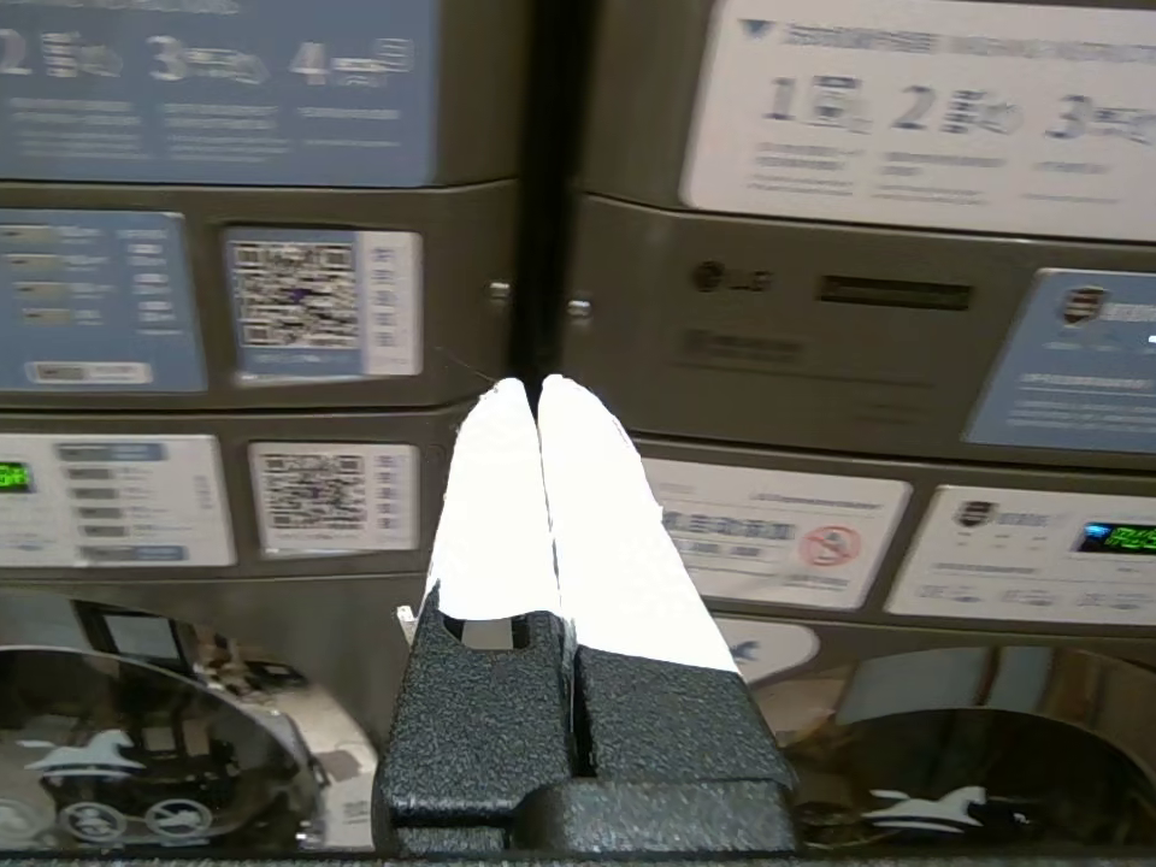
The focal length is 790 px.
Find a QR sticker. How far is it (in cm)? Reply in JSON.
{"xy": [336, 489], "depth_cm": 49.4}
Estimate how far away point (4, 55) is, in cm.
34.8
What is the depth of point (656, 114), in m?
0.367
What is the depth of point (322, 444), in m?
0.476
